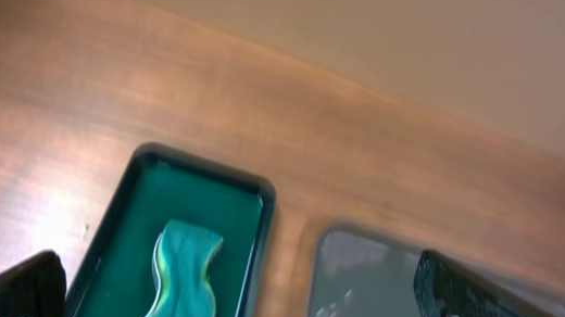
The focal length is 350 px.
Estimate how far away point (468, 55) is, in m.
0.52
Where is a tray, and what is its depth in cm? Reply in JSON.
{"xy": [178, 187], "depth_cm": 45.7}
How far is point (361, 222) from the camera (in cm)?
48.9
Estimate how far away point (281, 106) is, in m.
0.56
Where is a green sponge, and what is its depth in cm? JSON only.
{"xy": [180, 316], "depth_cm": 35.9}
